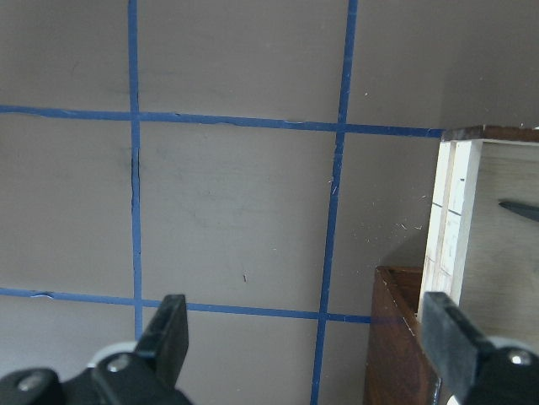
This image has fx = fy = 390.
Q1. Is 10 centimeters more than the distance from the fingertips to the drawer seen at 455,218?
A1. No

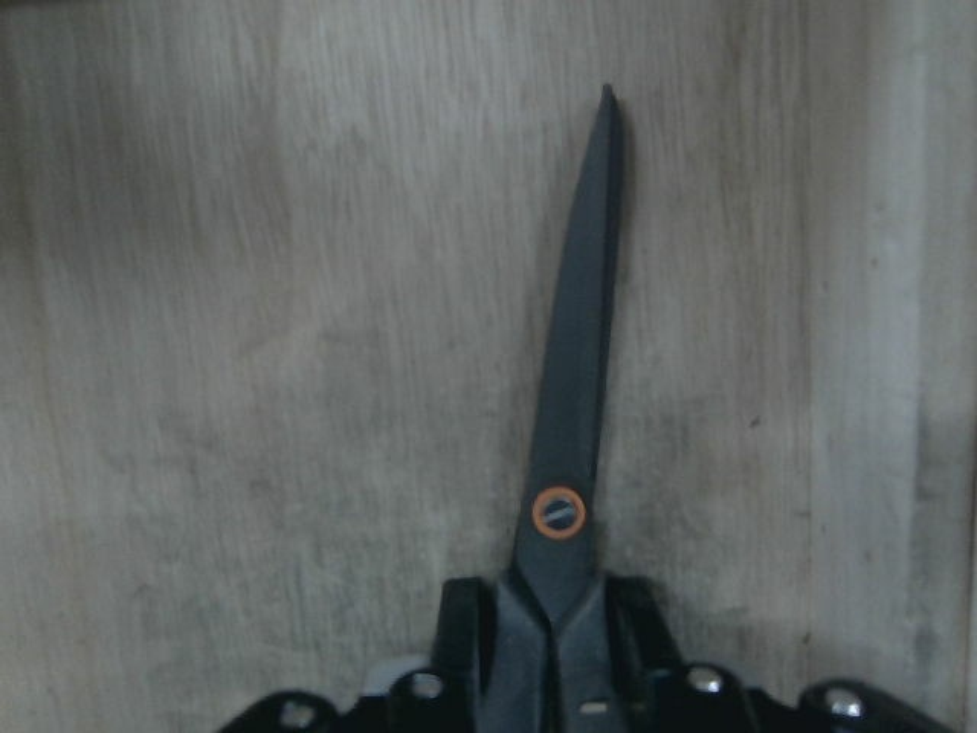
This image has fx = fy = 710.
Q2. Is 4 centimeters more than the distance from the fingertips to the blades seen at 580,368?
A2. No

